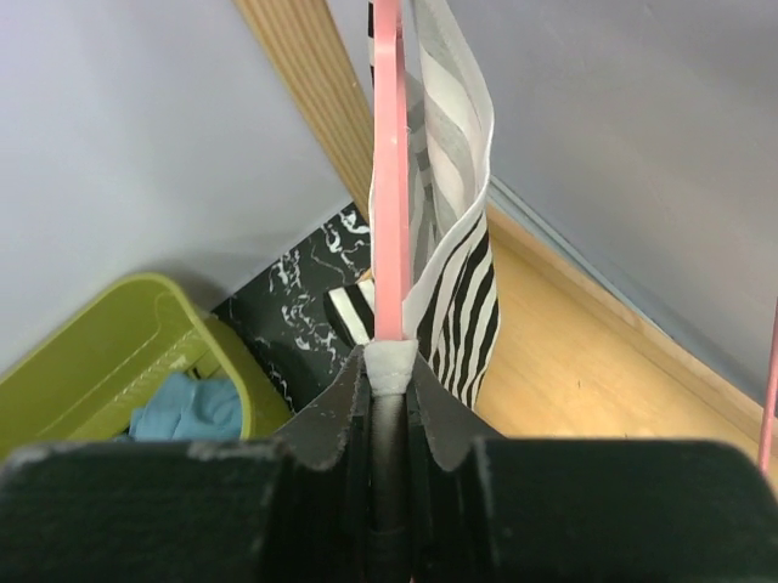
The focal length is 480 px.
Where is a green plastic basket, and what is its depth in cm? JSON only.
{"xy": [77, 389], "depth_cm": 62.4}
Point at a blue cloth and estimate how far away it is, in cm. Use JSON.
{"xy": [187, 409], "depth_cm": 56.3}
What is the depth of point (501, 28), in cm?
46.7
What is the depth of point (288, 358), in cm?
66.1
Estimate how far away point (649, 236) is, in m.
0.495
